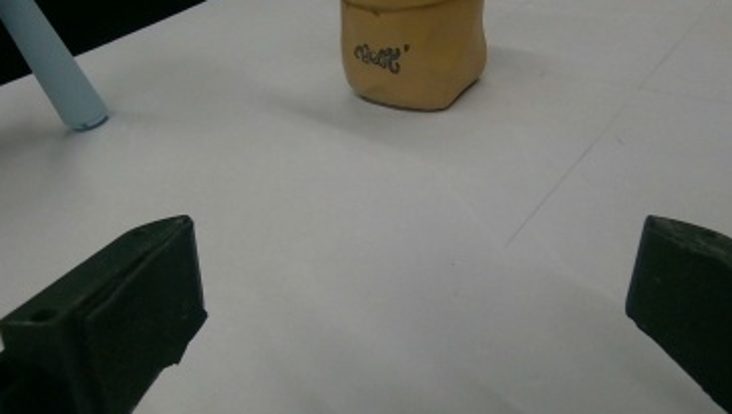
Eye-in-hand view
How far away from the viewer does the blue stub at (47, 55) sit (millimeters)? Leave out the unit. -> 279
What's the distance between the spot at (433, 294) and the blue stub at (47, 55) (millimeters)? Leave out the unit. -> 285
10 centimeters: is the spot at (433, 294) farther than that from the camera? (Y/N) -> Y.
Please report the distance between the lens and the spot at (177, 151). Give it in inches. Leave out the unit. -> 10.6
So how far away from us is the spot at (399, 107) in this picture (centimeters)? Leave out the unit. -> 25.8
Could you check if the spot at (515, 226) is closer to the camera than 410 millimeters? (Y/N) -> Y.
